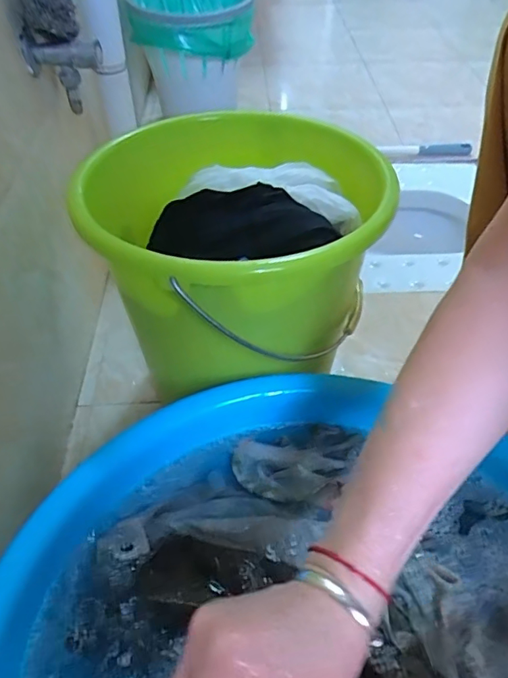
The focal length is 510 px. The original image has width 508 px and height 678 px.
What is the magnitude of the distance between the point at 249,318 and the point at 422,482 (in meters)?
0.23

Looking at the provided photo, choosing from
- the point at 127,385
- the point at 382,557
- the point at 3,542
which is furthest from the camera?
the point at 127,385

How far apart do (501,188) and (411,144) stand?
833 millimetres

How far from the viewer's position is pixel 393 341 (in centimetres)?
76.0

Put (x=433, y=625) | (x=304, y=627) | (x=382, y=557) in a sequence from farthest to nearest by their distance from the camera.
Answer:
(x=433, y=625) → (x=382, y=557) → (x=304, y=627)

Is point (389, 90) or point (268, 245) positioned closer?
point (268, 245)

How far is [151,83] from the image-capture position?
1195 mm

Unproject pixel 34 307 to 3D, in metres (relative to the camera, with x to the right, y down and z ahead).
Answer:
(-0.247, -0.035, 0.574)

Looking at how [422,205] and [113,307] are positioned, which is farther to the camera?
[422,205]

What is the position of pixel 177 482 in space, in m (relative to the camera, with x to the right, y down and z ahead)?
(-0.071, 0.132, 0.471)

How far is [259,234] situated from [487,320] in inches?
9.05

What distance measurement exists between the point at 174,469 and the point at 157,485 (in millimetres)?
20

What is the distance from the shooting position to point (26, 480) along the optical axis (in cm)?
52.5

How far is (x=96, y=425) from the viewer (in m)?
0.66

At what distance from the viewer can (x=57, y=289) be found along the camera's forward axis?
2.116 ft

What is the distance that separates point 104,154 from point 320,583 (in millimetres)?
452

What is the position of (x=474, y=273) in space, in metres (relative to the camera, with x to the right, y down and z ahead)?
(0.132, -0.039, 0.305)

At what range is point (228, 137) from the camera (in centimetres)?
60.4

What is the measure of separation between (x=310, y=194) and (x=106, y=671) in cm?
45.5

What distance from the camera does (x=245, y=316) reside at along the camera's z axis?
17.93 inches

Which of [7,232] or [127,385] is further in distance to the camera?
[127,385]

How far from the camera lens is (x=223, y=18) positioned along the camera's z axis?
97.6 centimetres

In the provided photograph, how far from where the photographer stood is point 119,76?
2.312 feet
